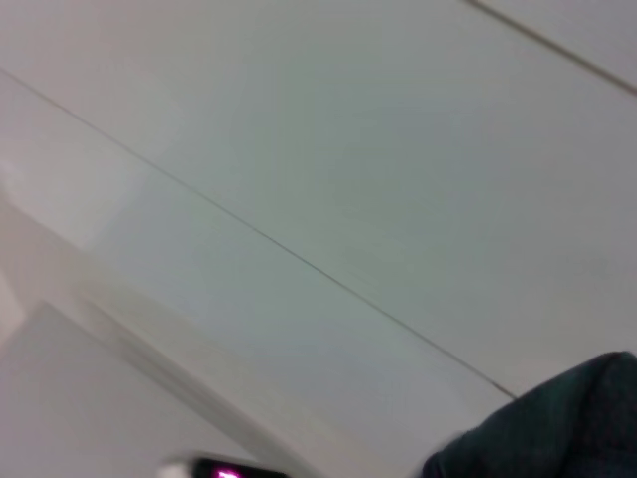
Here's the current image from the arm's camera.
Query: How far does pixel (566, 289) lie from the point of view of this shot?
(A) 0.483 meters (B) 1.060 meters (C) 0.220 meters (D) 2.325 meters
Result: (A)
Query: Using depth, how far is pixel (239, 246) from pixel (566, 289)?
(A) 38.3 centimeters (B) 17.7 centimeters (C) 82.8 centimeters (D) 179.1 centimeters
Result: (A)
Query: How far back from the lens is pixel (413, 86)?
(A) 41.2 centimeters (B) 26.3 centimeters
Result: (A)
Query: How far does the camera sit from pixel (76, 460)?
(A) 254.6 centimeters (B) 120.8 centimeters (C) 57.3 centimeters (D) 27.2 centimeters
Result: (B)
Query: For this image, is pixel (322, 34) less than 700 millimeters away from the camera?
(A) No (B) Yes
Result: (B)
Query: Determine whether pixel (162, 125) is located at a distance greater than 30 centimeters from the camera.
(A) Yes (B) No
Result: (A)
